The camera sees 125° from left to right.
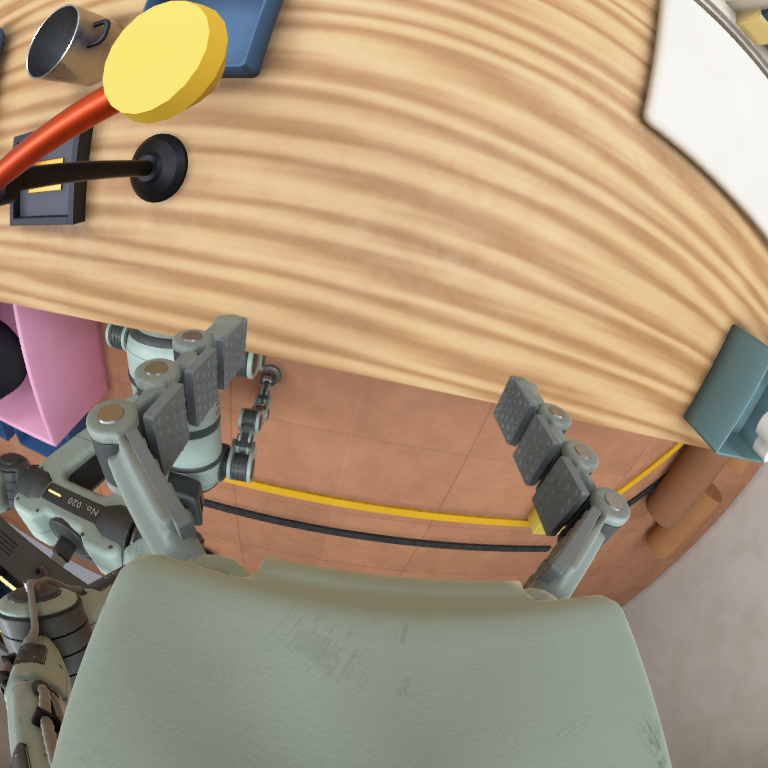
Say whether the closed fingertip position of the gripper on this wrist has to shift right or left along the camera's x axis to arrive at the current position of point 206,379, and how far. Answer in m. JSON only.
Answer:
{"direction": "left", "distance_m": 0.057}

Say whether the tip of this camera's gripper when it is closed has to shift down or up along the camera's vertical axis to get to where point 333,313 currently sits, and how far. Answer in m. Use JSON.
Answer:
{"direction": "up", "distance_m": 0.098}

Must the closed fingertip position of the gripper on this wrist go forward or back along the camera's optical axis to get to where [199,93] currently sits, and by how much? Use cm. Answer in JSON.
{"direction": "back", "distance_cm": 3.5}

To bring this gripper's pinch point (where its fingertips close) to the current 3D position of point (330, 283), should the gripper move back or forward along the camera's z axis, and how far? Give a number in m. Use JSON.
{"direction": "forward", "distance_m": 0.337}

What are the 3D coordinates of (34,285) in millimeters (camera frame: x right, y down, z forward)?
(-724, -204, 447)

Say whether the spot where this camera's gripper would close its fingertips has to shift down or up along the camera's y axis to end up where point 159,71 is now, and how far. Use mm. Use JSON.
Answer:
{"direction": "up", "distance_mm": 146}

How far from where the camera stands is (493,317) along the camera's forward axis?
513mm

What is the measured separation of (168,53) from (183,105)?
1.27 inches

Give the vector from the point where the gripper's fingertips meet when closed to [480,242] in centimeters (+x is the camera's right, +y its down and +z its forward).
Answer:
(13.8, -19.3, 30.5)

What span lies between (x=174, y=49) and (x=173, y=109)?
0.034 metres

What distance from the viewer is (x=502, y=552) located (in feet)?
7.241

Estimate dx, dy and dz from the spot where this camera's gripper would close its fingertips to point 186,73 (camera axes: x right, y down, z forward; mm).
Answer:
(-91, -140, -50)

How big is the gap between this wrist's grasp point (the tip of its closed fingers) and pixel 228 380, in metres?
0.063

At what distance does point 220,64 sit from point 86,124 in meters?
0.107

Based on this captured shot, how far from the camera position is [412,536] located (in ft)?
6.748

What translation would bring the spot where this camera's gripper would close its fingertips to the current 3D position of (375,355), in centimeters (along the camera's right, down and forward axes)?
(-1.1, -3.8, 39.7)

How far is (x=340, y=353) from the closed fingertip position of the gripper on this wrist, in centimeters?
40.2

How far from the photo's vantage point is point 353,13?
0.277 metres

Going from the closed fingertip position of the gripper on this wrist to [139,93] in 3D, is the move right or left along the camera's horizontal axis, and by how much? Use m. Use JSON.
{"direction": "left", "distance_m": 0.120}

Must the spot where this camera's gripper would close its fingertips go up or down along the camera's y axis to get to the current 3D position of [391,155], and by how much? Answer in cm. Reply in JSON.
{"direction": "up", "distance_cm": 29.3}
